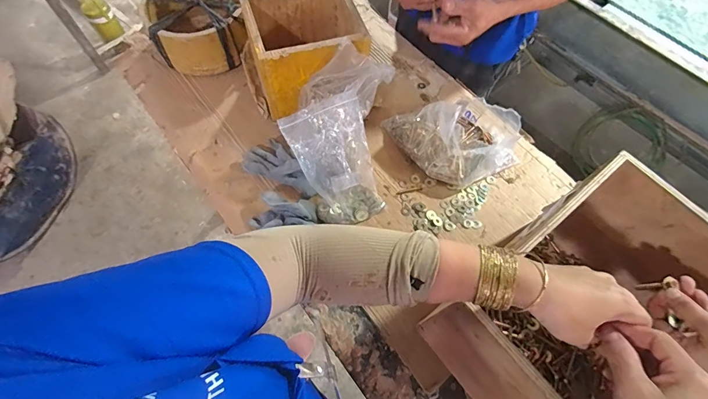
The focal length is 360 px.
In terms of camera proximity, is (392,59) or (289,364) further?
(392,59)

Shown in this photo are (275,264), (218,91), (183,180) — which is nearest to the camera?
(275,264)

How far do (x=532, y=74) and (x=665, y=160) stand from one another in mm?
769

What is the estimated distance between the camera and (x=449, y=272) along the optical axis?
0.307 metres

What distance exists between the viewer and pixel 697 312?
38.5 centimetres

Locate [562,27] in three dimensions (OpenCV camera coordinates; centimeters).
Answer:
(77.9, -64.2, 133.9)

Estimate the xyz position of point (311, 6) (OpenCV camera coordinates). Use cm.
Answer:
(-9.0, -41.1, 76.3)

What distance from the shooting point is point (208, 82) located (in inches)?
33.26

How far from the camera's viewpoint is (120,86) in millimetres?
1886

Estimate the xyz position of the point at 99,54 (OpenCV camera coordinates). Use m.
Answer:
(-1.363, -0.773, 1.917)

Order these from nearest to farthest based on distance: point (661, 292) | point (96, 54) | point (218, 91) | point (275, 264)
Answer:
point (275, 264)
point (661, 292)
point (218, 91)
point (96, 54)

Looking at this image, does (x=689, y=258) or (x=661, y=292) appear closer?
(x=661, y=292)

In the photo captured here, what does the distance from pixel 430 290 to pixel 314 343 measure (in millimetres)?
1142

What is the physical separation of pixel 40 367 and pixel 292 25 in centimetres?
77.8

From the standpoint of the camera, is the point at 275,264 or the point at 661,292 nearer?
the point at 275,264

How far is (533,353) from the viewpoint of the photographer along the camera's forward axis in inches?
21.83

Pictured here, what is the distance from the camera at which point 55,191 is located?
1.524 metres

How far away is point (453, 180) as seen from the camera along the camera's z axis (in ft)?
2.366

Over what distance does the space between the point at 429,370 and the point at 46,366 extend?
1.753 ft

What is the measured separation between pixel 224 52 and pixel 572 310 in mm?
808

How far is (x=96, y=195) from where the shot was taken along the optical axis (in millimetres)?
1598

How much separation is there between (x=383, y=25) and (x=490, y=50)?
12.15 inches

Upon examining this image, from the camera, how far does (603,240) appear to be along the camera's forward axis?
59.6 centimetres
